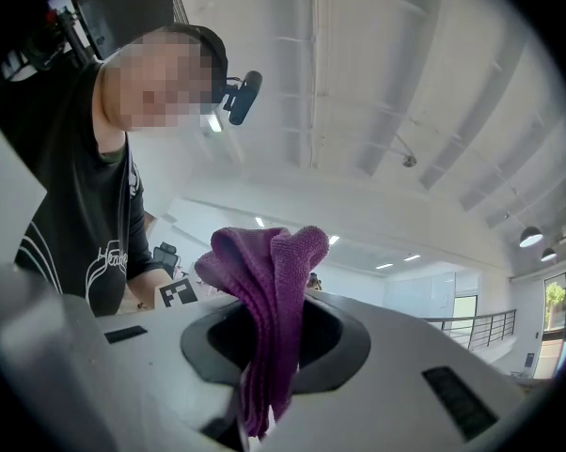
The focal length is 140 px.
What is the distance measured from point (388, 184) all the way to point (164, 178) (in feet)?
16.337

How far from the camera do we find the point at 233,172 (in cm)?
305.7

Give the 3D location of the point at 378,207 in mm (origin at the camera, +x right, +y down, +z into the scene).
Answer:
(1859, -351, 2467)

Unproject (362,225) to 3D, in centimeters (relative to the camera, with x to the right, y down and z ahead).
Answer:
(143.3, -0.8, 238.6)

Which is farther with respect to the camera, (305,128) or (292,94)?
(305,128)

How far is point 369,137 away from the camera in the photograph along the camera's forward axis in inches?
78.61

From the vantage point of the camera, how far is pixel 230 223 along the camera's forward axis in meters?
5.476

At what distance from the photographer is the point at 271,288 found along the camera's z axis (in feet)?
0.252

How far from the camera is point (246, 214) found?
2711 millimetres

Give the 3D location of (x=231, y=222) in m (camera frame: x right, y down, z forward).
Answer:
(-2.054, -0.143, 5.497)

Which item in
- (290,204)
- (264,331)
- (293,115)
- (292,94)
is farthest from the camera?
(290,204)

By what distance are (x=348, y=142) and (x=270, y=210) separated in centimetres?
192.4

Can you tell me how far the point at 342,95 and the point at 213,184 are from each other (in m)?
3.028

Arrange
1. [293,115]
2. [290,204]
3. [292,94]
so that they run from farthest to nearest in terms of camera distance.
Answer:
[290,204] > [293,115] > [292,94]

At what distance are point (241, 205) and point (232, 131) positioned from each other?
4.999 ft

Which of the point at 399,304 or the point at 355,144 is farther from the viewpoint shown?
the point at 399,304

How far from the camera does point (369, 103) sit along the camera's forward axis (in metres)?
1.505

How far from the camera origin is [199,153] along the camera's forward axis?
9.937 ft

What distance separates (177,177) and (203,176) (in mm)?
662

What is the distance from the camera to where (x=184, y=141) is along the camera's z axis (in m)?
2.677

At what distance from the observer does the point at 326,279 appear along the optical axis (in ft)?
21.707

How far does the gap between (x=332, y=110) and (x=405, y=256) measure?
558.3 cm

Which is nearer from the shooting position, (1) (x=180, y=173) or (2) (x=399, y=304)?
(1) (x=180, y=173)
